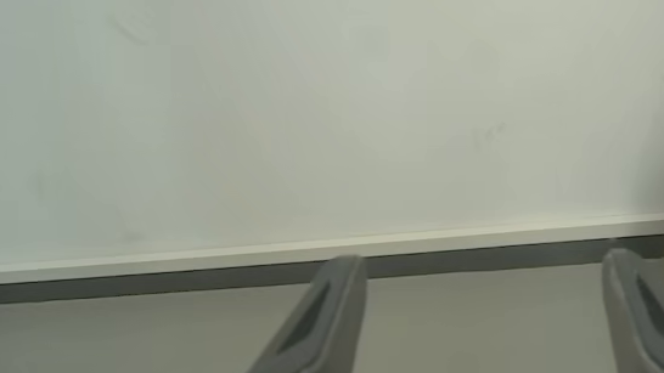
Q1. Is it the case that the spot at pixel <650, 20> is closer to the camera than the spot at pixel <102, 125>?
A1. Yes

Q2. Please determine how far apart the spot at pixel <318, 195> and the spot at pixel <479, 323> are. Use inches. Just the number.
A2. 10.2

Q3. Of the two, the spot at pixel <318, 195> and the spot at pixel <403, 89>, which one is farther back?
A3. spot at pixel <318, 195>

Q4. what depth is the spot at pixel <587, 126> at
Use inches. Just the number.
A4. 25.2

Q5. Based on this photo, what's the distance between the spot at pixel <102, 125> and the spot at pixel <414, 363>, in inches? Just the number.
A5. 18.1

